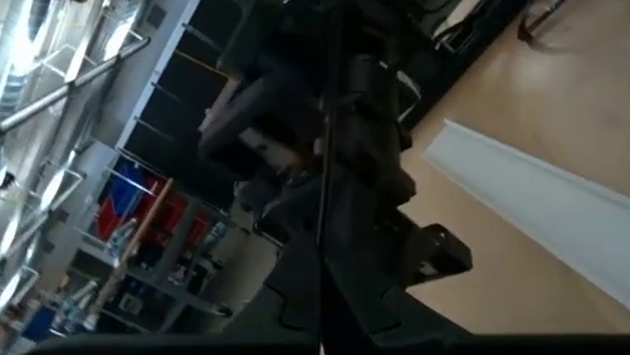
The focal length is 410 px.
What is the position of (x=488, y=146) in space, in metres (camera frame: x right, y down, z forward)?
(0.163, -0.029, 0.397)

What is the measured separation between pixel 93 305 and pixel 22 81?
2.345 meters

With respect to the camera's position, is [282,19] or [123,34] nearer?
[282,19]

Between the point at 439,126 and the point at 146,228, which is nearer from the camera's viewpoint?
the point at 439,126

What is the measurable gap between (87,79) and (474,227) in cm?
508.8

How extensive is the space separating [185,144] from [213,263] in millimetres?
1444

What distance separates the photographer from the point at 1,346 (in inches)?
179.27

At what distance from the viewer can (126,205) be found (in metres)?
4.685

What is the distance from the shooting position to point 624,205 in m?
0.257

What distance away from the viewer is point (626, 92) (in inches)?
11.84

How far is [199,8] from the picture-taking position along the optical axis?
4137mm

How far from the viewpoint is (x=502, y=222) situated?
0.332 m

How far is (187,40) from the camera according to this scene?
4.306m

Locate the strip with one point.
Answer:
(323, 202)

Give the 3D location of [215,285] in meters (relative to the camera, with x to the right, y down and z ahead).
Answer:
(-1.001, 1.077, 4.013)

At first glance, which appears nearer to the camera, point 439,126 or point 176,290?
point 439,126

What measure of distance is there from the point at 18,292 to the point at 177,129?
2.994 metres

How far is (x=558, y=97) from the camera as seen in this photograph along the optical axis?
355 millimetres
